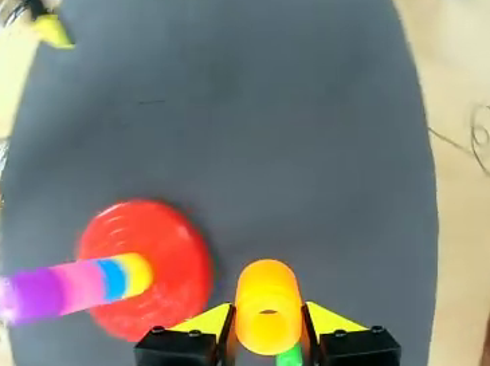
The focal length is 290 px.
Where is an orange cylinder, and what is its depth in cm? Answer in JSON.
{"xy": [269, 321], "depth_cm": 10.5}
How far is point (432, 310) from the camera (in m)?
0.297
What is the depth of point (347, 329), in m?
0.093
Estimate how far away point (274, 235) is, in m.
0.312
